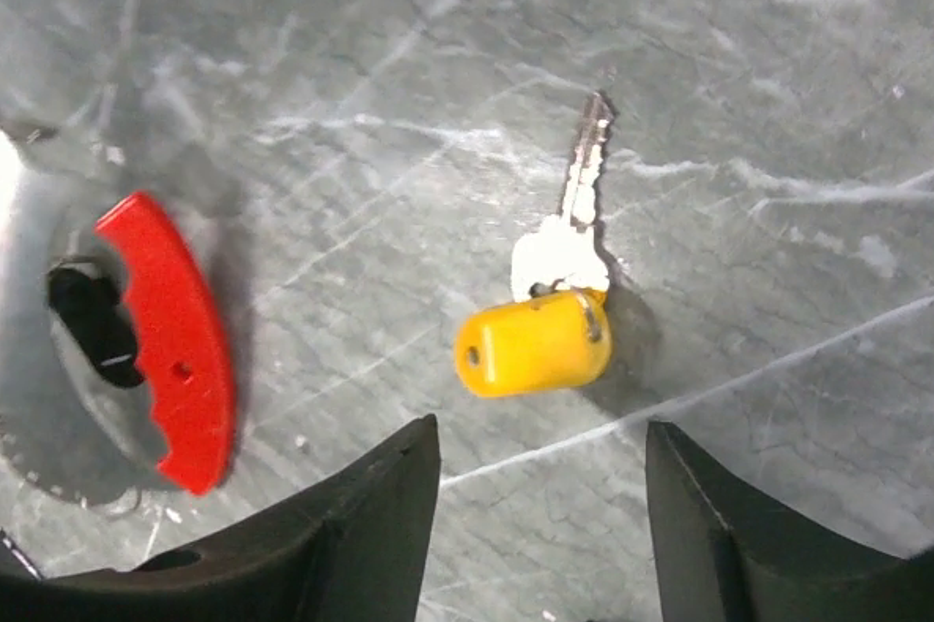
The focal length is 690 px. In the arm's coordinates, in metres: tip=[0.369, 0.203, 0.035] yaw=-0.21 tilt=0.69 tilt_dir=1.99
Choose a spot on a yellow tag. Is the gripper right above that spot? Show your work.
Yellow tag: pixel (536, 344)
Where the gripper would land: (593, 394)
Error right in the picture: about -0.007 m
Error up in the picture: about 0.017 m
Picture right, in the arm's axes = (cos(yaw), sin(yaw)) = (cos(-0.21), sin(-0.21)) = (0.978, -0.208)
Picture up, in the arm's axes = (-sin(yaw), cos(yaw)) = (0.208, 0.978)
Move = error right * picture right + error up * picture up = -0.007 * (0.978, -0.208) + 0.017 * (0.208, 0.978) = (-0.003, 0.018) m
New position = tip + move = (0.369, 0.203) + (-0.003, 0.018) = (0.366, 0.221) m
Length of the move = sqrt((-0.003)^2 + 0.018^2) = 0.018 m
Lined up (within 0.02 m)? 0.018 < 0.02, so yes
